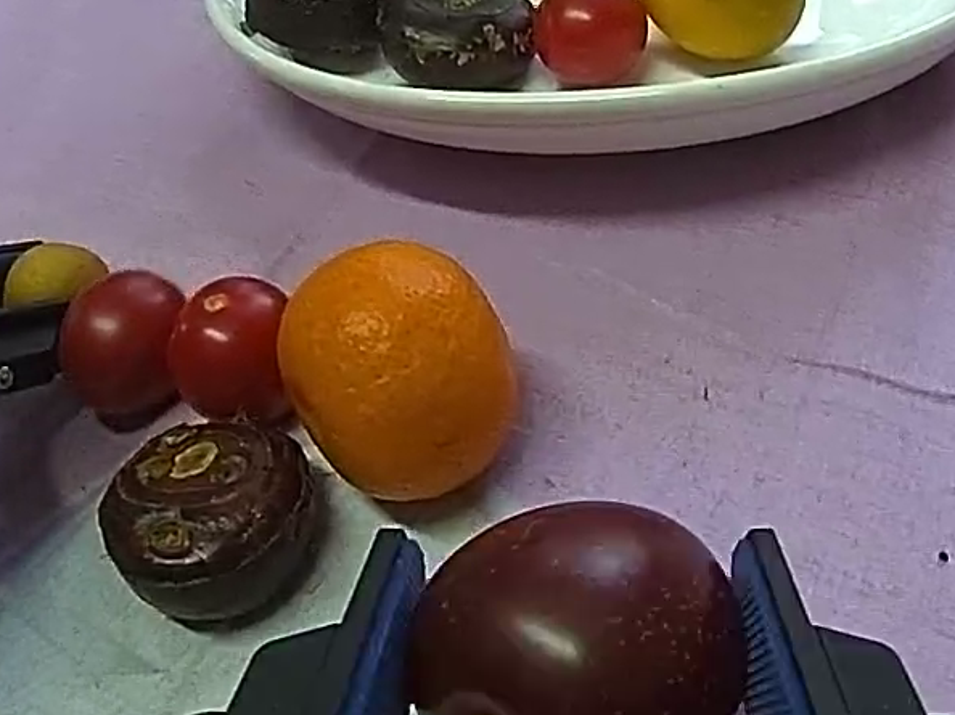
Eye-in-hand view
**If the red tomato at <587, 28> were nudged slightly to the right from the camera's view, would the red tomato at <587, 28> and the orange at <399, 376> end up further apart or closer together?**
Further apart.

**Someone says the dark wrinkled fruit at <454, 28> is nearer to the camera than the orange at <399, 376>. Are they right?**
No.

**Applying a synthetic depth-of-field filter focused right near the lens, which would lose more detail, the orange at <399, 376> or the dark wrinkled fruit at <454, 28>?**
The dark wrinkled fruit.

